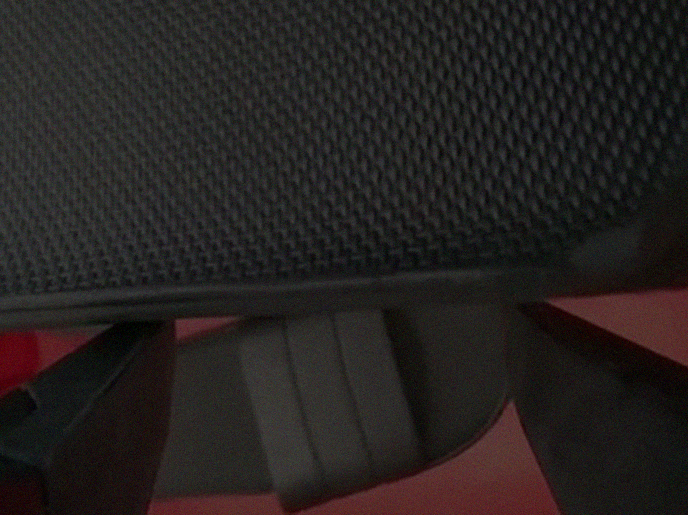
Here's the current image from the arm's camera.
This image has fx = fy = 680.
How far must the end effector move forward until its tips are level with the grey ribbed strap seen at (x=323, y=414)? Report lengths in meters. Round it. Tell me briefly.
0.18 m from the fingertips.
